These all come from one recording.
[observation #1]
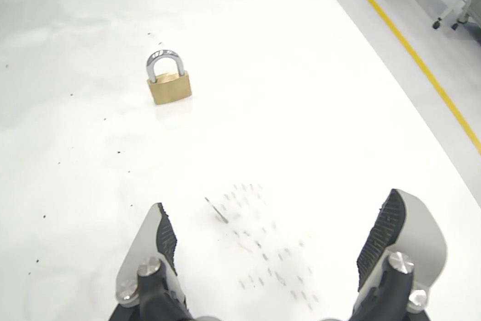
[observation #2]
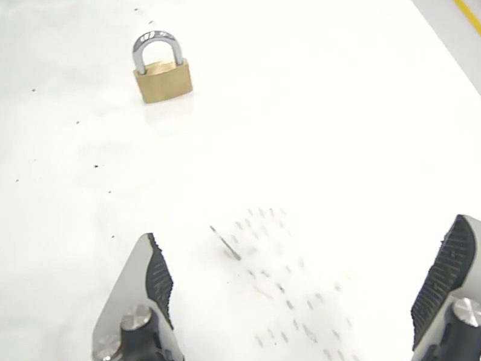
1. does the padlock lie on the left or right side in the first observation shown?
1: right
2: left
2
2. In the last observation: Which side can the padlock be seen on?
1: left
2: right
1
